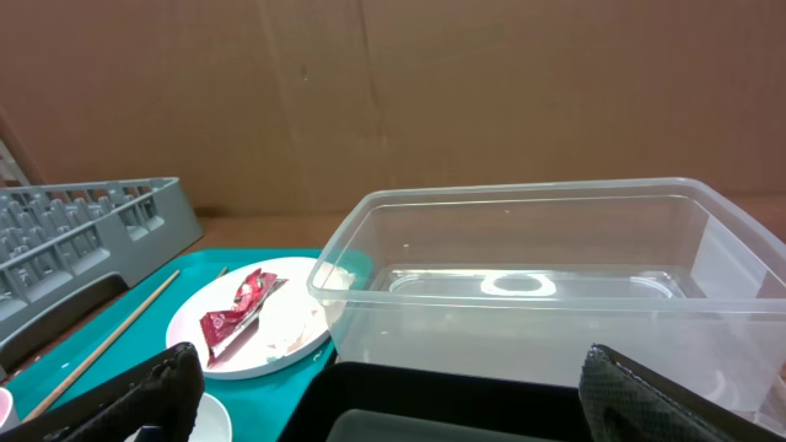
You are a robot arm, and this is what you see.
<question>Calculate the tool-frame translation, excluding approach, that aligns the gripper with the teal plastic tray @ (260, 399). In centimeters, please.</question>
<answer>Left: 10.7 centimeters, then down: 20.0 centimeters.</answer>
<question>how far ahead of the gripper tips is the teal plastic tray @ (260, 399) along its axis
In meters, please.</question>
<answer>~0.163 meters.</answer>
